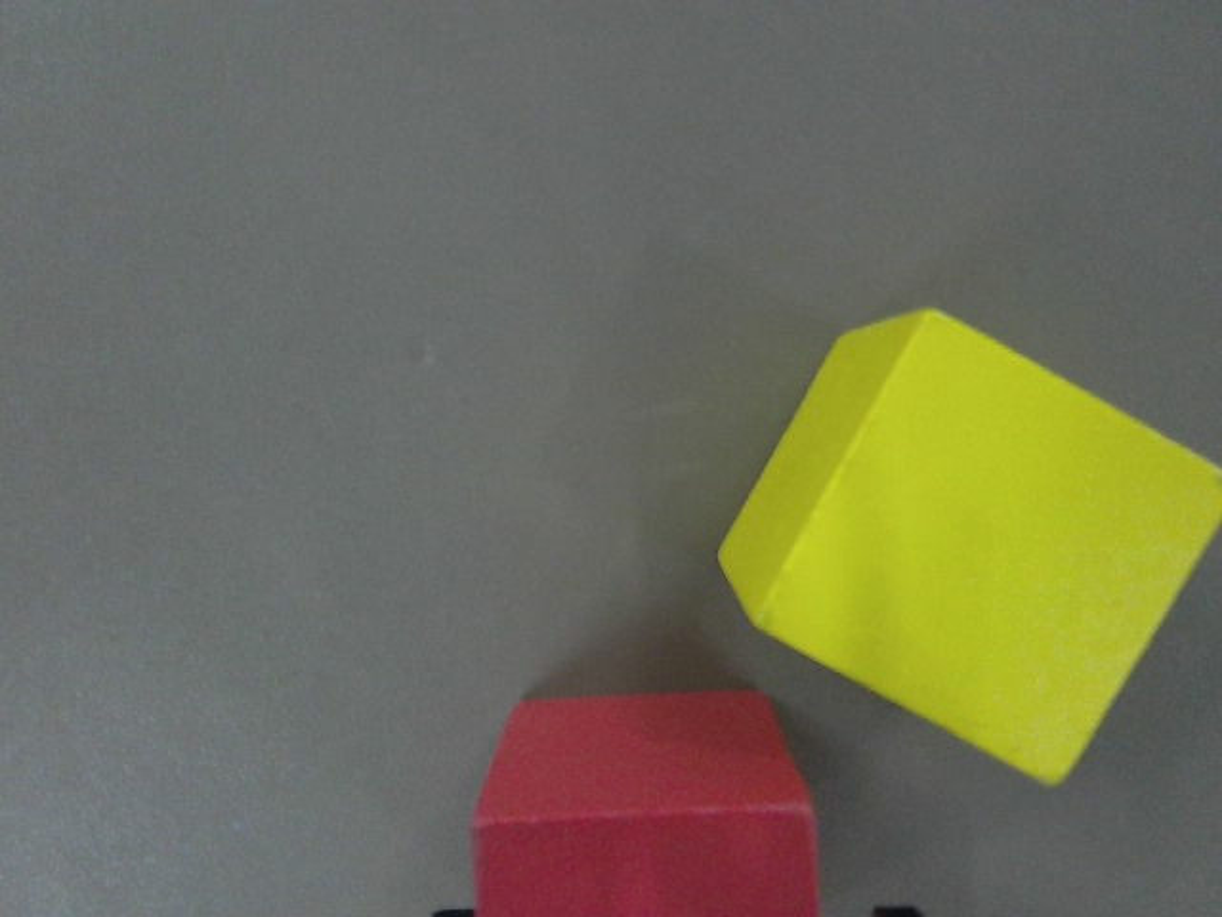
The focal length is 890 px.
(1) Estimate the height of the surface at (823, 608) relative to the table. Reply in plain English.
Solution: Measured up from the table, the surface at (823, 608) is at 5 cm.
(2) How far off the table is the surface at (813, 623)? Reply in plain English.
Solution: Relative to the table, the height of the surface at (813, 623) is 5 cm.
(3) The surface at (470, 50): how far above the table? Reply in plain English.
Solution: Relative to the table, the height of the surface at (470, 50) is 0 cm.
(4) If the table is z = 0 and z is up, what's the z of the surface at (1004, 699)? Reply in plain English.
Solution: Measured up from the table, the surface at (1004, 699) is at 5 cm.
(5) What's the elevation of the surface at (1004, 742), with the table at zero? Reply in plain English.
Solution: Measured up from the table, the surface at (1004, 742) is at 5 cm.
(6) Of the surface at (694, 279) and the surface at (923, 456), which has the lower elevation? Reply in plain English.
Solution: Of the surface at (694, 279) and the surface at (923, 456), the surface at (694, 279) is lower.
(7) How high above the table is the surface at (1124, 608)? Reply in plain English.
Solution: Relative to the table, the height of the surface at (1124, 608) is 5 cm.
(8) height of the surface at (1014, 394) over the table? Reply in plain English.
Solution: Relative to the table, the height of the surface at (1014, 394) is 5 cm.
